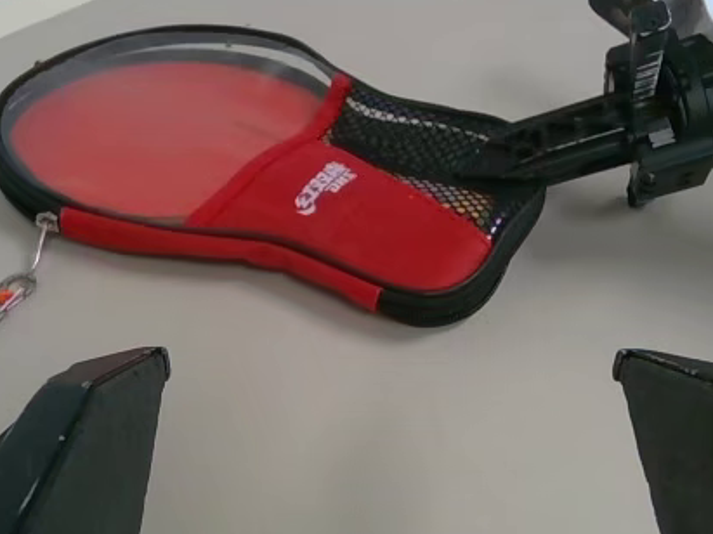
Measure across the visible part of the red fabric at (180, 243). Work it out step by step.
Real size ≈ 14.3 cm
Opposite edges: (62, 216), (378, 289)
Apparent size = √((378 - 62)² + (289 - 216)²) = 324 px
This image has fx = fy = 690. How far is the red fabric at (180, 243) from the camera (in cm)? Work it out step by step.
Depth = focal length × real size / apparent size = 690 × 14.3 / 324 = 30.5 cm
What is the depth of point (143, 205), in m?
0.319
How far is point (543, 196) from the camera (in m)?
0.322
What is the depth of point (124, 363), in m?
0.089
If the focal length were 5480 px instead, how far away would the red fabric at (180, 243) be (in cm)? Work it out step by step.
Depth = focal length × real size / apparent size = 5480 × 14.3 / 324 = 241.9 cm
